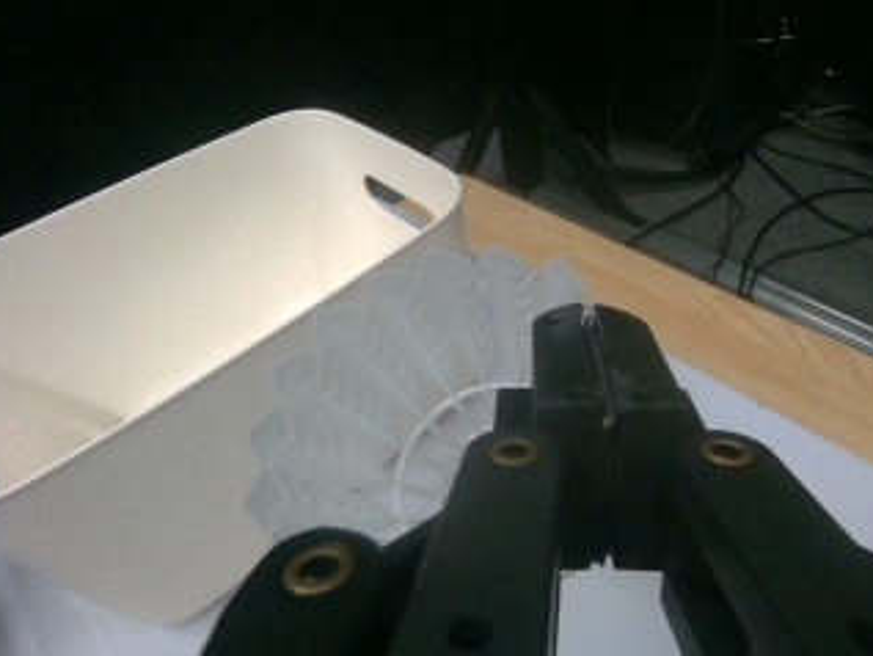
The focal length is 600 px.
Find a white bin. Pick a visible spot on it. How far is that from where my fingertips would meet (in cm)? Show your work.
Where the fingertips would meet: pixel (571, 370), depth ~ 11.2 cm
White bin: pixel (125, 310), depth ~ 37.2 cm
Forward = object depth - fingertip depth = 37.2 - 11.2 = 26.0 cm
Right of the fingertips ~ -25.8 cm
Down from the fingertips ~ -1.8 cm
Straight-line distance = sqrt(forward**2 + right**2 + down**2) = sqrt(26.0**2 + (-25.8)**2 + (-1.8)**2) = 36.7 cm
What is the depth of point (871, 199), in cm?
151.5
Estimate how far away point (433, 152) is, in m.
1.62
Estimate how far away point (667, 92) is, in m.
1.47
